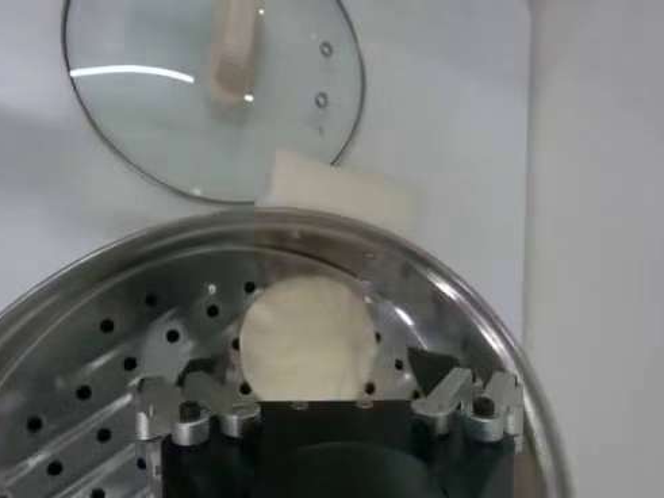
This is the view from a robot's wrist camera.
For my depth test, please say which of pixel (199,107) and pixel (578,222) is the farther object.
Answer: pixel (578,222)
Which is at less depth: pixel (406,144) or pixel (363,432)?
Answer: pixel (363,432)
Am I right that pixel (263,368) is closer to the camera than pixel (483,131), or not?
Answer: Yes.
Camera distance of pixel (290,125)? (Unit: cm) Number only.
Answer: 42.3
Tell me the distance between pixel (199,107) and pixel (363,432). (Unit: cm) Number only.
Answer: 33.8
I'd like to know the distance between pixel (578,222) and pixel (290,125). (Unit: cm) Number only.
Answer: 30.3
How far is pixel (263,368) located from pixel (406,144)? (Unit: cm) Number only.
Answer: 29.6
